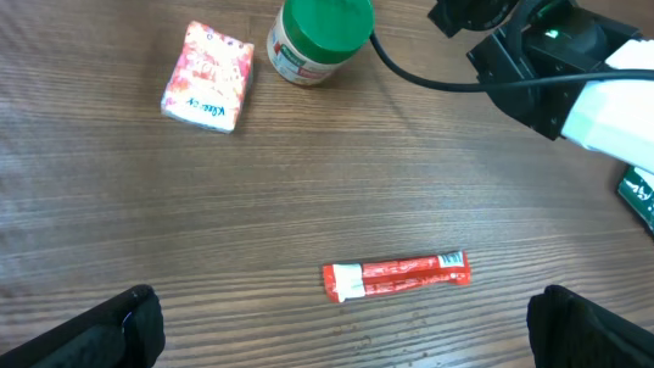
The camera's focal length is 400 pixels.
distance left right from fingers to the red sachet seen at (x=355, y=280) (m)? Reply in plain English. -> Looks like 0.004 m right.
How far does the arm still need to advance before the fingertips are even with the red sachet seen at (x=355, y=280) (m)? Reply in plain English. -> 0.198 m more.
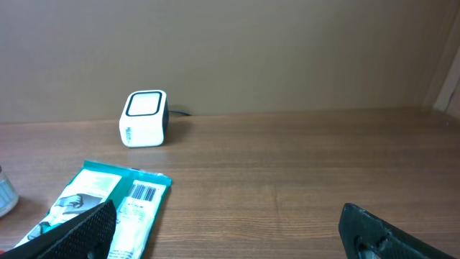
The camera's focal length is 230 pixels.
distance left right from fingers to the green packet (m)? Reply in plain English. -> Looks like 0.139 m left.
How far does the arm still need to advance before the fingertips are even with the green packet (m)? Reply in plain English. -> 0.204 m more.
